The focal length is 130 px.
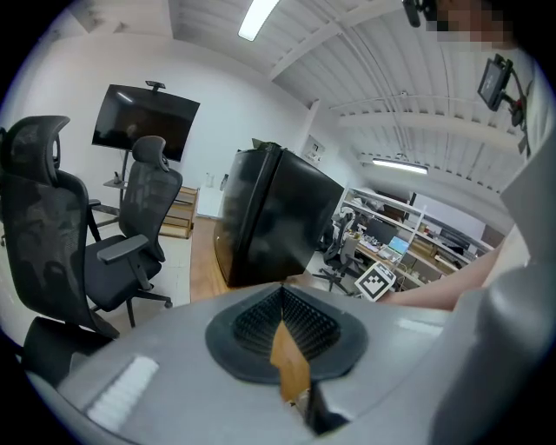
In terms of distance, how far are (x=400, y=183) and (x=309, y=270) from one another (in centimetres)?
335.7

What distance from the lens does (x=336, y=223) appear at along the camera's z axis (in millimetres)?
2387

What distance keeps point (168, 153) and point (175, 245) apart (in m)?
1.075

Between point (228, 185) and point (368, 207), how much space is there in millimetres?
4178

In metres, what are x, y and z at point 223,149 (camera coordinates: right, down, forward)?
(-0.787, -0.991, 1.625)

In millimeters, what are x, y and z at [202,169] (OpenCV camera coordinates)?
(-1067, -703, 1598)

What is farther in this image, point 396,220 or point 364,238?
point 396,220

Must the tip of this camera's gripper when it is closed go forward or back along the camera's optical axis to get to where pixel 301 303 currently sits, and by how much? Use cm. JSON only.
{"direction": "back", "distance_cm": 2.6}

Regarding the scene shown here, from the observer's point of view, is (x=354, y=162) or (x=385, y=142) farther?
(x=354, y=162)

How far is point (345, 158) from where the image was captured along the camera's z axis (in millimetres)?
2836

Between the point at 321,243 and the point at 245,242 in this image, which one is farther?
the point at 321,243

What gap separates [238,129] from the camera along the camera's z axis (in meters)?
1.599

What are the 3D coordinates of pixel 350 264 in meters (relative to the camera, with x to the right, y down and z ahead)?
(0.903, 0.577, 1.514)

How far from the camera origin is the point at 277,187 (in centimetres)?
35.0

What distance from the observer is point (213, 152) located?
157.7 centimetres

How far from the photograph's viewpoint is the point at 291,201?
0.393 m

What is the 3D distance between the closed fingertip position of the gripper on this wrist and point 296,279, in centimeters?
56.2

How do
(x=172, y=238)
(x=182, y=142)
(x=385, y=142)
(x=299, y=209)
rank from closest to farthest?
(x=299, y=209) → (x=182, y=142) → (x=172, y=238) → (x=385, y=142)

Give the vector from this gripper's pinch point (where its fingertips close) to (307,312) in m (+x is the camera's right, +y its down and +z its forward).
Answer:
(0.011, 0.009, -0.033)

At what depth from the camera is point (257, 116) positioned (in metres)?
1.637

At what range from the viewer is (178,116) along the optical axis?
956mm

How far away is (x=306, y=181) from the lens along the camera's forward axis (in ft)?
1.277

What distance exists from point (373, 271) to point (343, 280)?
8.014 ft

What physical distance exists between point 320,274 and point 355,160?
308.7 centimetres

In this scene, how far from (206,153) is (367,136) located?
312.5cm

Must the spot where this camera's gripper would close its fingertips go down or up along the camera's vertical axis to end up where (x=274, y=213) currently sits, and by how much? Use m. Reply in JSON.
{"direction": "up", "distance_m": 0.072}

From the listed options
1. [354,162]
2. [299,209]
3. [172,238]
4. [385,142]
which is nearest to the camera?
[299,209]
